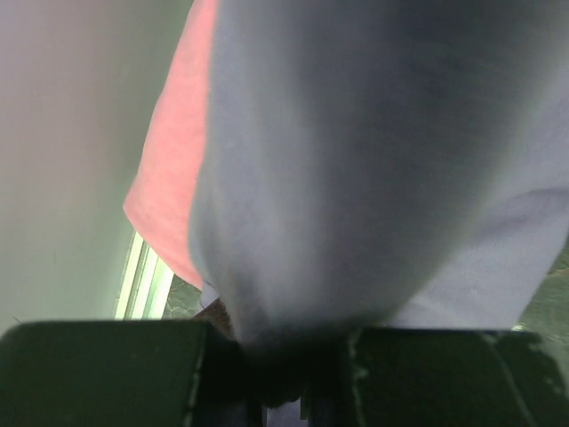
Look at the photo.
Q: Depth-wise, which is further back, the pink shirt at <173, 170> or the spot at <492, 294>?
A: The pink shirt at <173, 170>
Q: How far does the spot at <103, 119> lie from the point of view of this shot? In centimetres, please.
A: 23.1 centimetres
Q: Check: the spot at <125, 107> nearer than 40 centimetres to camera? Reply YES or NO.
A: YES
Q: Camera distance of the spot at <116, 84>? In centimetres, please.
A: 23.0 centimetres
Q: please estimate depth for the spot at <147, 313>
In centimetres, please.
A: 26.5 centimetres
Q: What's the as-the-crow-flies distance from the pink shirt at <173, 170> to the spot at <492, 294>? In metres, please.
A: 0.184 metres
